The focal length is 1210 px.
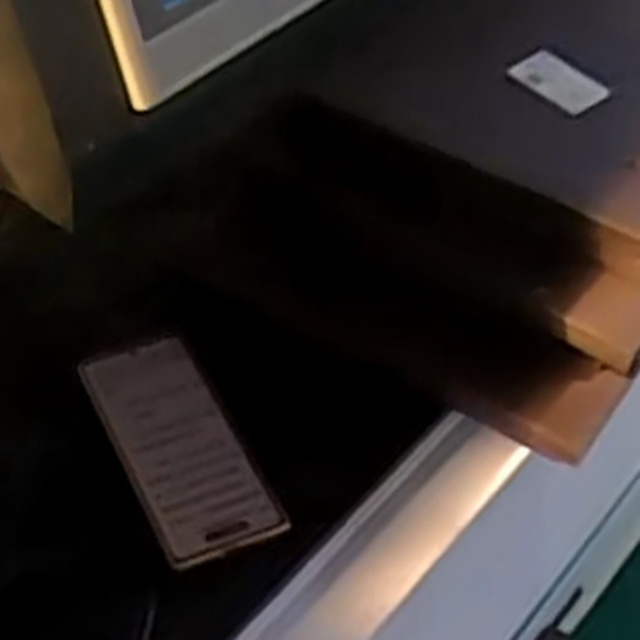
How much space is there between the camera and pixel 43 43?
16.69 inches

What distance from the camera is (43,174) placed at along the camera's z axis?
45.2 cm

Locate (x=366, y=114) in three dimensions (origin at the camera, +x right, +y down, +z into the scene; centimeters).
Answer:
(3.0, -13.5, 79.5)

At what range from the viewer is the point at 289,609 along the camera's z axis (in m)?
0.70

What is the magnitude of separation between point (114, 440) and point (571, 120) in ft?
1.22

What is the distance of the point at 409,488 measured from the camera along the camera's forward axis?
2.568 feet

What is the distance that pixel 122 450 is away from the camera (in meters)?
0.73

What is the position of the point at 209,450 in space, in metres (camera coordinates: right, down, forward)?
(-0.069, 0.080, 0.743)

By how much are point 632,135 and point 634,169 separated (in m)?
0.03

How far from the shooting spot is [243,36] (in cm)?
49.5

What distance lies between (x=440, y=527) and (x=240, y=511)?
13.6cm

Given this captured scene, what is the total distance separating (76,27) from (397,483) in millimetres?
428

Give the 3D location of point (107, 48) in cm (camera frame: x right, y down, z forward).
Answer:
(-7.9, -10.2, 44.3)

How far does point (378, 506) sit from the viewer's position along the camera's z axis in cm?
76.6

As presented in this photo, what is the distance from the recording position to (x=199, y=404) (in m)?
0.77

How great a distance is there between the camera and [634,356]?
75.9 cm
